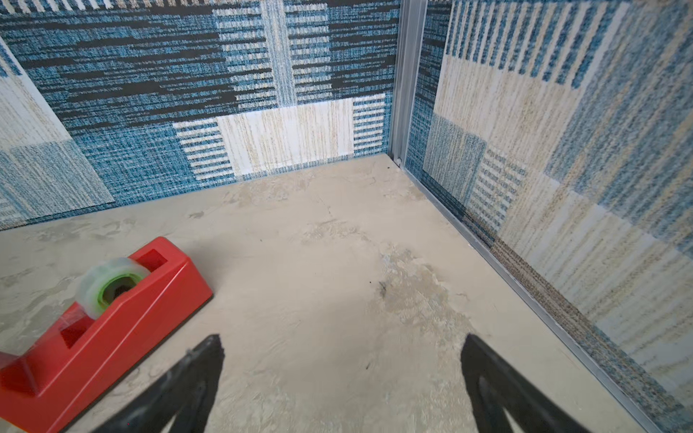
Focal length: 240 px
fingertip plane to the tape roll at (x=112, y=285) (millimetres): 101
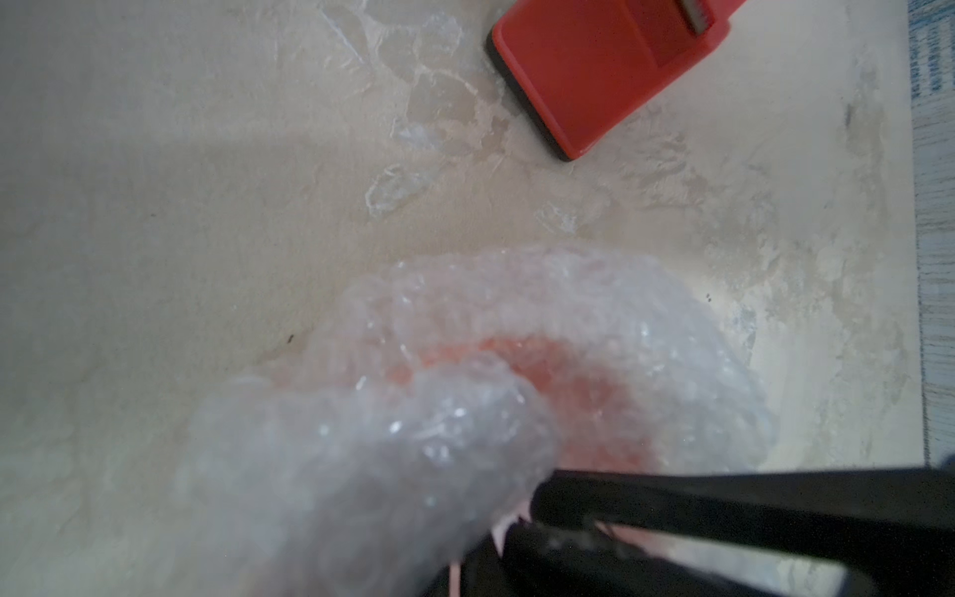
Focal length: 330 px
fingertip plane to the red tape dispenser at (x=594, y=66) (millimetres): 89
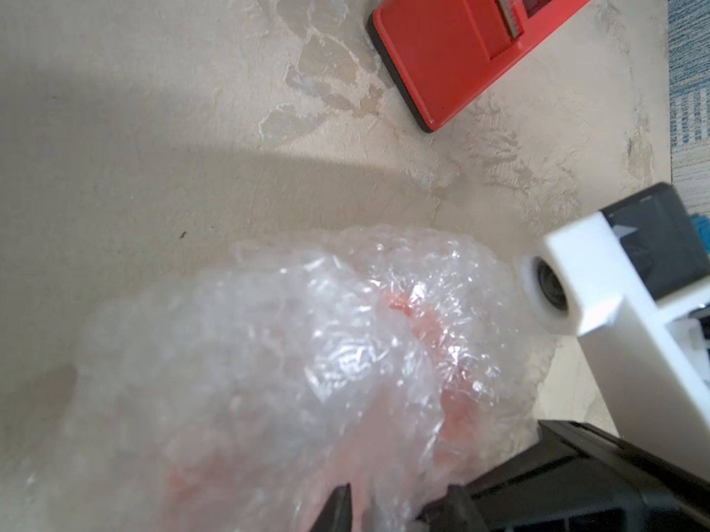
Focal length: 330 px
fingertip plane to the red tape dispenser at (x=456, y=55) (millimetres): 121
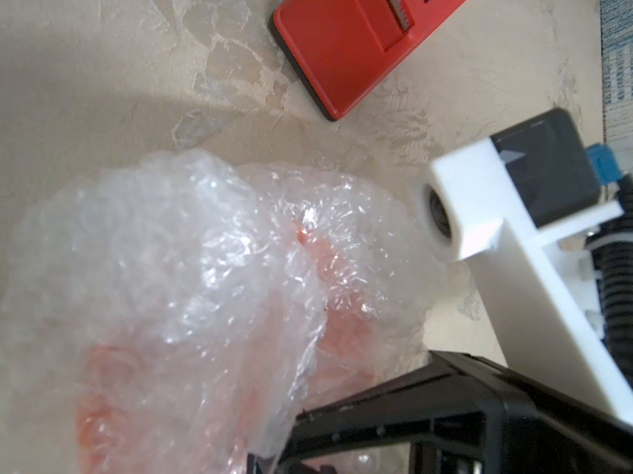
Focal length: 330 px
fingertip plane to the red tape dispenser at (x=352, y=48) (millimetres): 131
